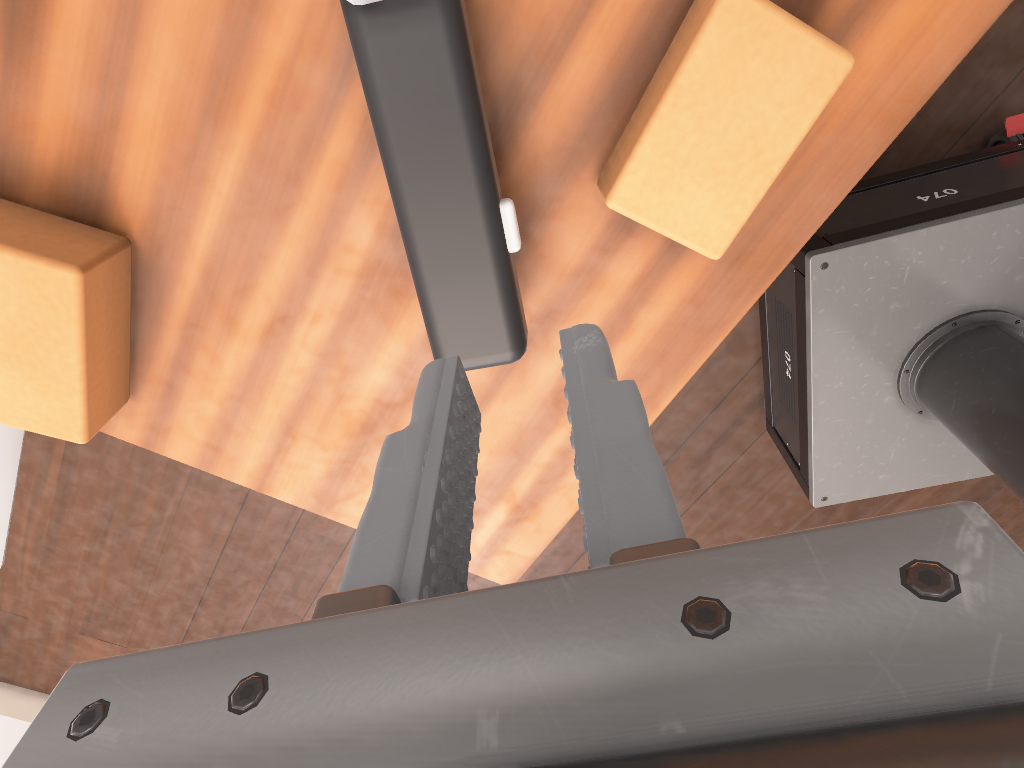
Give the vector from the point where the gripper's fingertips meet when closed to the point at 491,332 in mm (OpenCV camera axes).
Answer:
(-14, -28, 199)

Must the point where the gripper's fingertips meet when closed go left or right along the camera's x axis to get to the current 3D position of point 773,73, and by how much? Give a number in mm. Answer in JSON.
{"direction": "right", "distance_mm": 130}

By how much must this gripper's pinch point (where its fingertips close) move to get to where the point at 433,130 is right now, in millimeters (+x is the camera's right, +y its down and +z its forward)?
(-42, -129, 155)

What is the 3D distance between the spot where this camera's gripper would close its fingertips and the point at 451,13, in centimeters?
22.6

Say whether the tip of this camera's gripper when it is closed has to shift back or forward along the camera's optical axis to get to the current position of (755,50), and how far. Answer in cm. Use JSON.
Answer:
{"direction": "forward", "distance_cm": 14.1}

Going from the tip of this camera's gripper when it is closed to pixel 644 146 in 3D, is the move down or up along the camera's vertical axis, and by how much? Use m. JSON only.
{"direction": "up", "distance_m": 0.125}

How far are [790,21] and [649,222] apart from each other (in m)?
0.113

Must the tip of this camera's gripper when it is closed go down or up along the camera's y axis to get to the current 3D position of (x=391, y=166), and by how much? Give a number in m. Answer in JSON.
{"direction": "up", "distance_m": 0.114}

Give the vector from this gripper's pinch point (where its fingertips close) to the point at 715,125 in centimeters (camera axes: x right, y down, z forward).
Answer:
(10.5, -13.3, 15.9)

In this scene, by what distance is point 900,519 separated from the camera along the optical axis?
62 millimetres

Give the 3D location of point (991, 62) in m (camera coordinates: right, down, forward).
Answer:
(0.784, -0.526, 0.974)

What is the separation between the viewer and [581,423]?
113 mm

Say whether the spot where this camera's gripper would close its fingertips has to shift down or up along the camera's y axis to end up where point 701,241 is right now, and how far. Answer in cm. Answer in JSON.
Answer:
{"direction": "up", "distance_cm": 8.0}

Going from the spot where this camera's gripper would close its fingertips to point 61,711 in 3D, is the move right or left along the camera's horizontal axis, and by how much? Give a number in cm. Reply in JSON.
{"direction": "left", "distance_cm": 5.6}

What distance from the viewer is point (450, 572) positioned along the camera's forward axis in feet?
0.346

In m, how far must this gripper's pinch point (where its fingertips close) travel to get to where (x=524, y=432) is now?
0.331

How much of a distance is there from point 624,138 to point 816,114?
0.101 meters

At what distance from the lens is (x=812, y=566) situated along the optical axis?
60 millimetres

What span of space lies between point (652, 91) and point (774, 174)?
81mm

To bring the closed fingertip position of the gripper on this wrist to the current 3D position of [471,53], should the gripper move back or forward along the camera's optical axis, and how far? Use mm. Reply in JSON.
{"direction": "forward", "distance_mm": 151}
